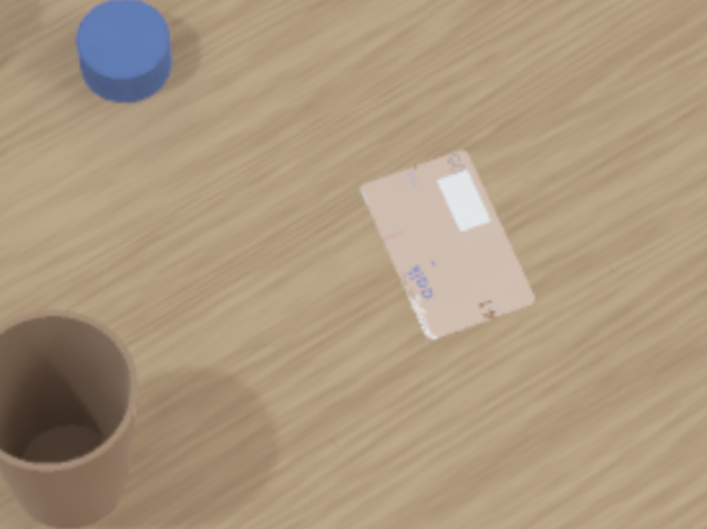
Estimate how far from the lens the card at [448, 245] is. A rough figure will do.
around 1.4 metres
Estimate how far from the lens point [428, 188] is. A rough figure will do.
around 1.4 metres
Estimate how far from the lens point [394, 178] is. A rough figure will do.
around 1.4 metres
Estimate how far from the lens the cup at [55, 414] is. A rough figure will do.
around 1.3 metres
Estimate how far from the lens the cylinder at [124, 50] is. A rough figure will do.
around 1.4 metres
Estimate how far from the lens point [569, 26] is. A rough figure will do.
around 1.5 metres
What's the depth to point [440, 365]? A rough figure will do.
around 1.4 metres
